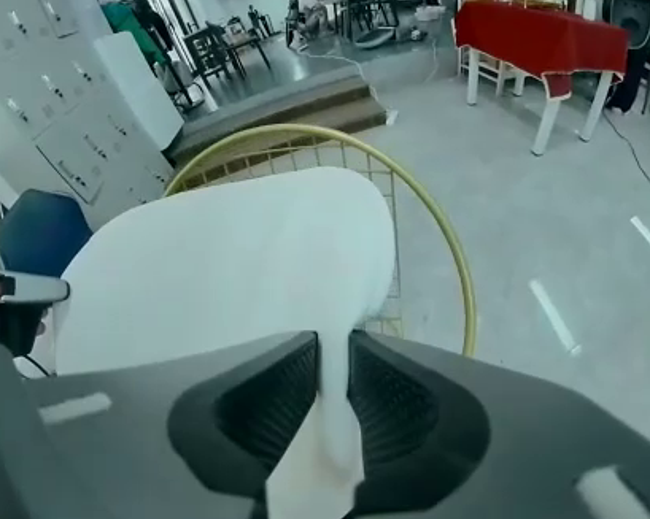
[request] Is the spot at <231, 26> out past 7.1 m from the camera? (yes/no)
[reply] no
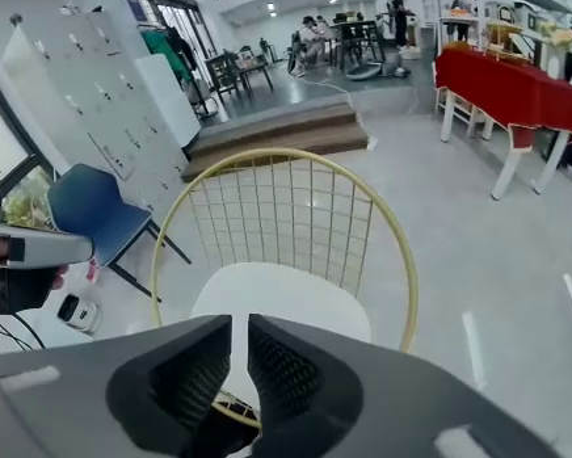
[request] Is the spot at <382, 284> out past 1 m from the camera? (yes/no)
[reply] no
